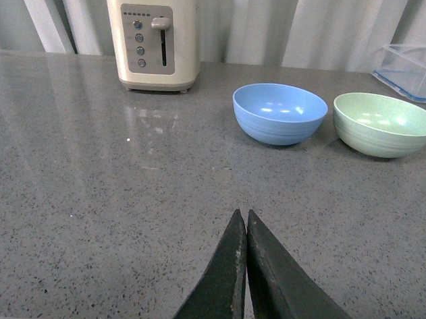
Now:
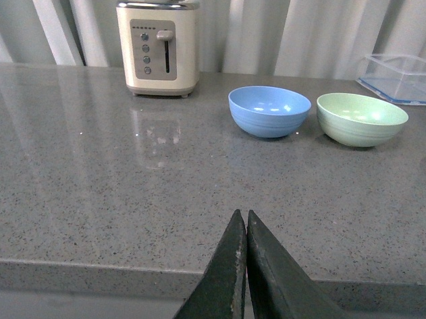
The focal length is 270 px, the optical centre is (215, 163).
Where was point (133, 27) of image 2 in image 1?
[124, 14]
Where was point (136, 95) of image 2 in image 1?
[129, 90]
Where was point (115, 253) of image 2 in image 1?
[93, 307]
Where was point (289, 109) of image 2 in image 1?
[301, 112]
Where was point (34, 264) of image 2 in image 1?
out of view
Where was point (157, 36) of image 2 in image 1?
[152, 24]
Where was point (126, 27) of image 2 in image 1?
[117, 14]
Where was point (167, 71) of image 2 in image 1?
[164, 64]
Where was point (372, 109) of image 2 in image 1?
[396, 113]
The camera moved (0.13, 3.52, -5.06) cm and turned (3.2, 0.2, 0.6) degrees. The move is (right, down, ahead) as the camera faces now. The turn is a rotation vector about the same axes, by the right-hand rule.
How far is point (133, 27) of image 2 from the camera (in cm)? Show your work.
Same point in image 1: (124, 14)
Lens distortion: small
With the camera's turn undone = (124, 14) rotated by (-3.2, -0.2, -0.6) degrees = (124, 34)
Parallax in x = 124 - 133 = -9 px, too small to triangulate
Depth by eye ≈ 49.4 cm
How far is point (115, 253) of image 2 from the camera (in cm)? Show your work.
Same point in image 1: (93, 307)
Lens distortion: small
With the camera's turn undone = (93, 307) rotated by (-3.2, -0.2, -0.6) degrees = (90, 329)
Parallax in y = 329 - 253 = 76 px
Pixels from centre = 329 - 163 = 166 px
Depth = (focal length * move down - pixels from centre * move ahead) / parallax = (270 * 3.52 - 166 * (-5.06)) / 76 = (950.4 - (-839.96)) / 76 = 1790.36 / 76 = 23.6 cm
